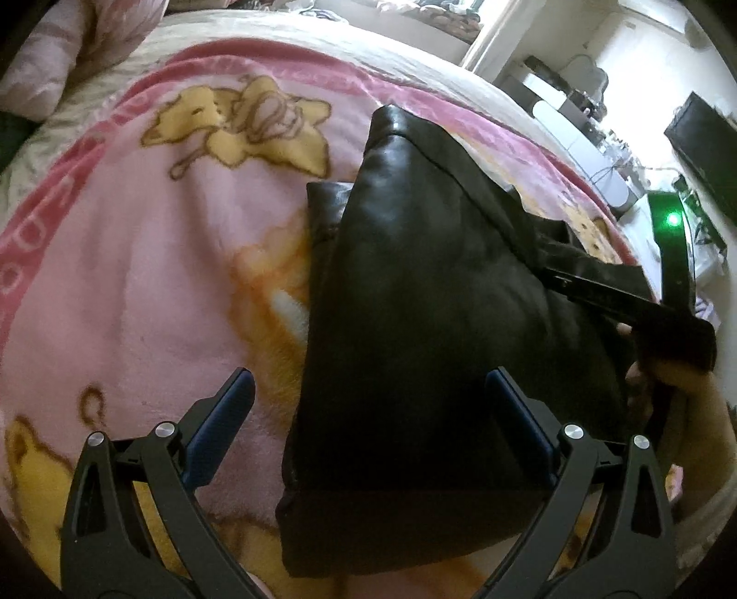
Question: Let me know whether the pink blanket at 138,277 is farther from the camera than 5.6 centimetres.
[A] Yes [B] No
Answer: [A] Yes

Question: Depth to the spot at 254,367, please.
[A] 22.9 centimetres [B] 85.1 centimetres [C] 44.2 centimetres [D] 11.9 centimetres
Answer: [D] 11.9 centimetres

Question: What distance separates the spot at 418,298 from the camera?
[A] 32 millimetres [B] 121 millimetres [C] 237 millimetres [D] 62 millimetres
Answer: [B] 121 millimetres

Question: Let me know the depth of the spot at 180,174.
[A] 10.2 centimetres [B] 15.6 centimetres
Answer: [B] 15.6 centimetres

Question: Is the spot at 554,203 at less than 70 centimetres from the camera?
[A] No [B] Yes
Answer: [B] Yes

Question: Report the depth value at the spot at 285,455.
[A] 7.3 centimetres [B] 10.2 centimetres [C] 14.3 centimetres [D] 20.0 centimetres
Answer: [B] 10.2 centimetres

